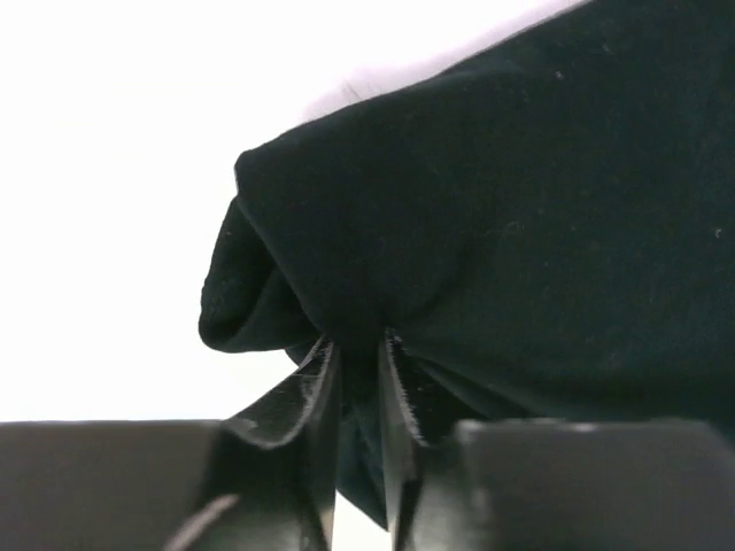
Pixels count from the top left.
Q: Work out how far point (656,25) is from the camera's viewpoint.
A: 0.116 m
Q: Say the depth of point (709,365).
A: 0.145 m
Q: quick check: point (718,351) or point (318,124) closer to cam?
A: point (318,124)
Q: Can you tell me whether point (409,79) or point (301,513) is closer to the camera?
A: point (301,513)
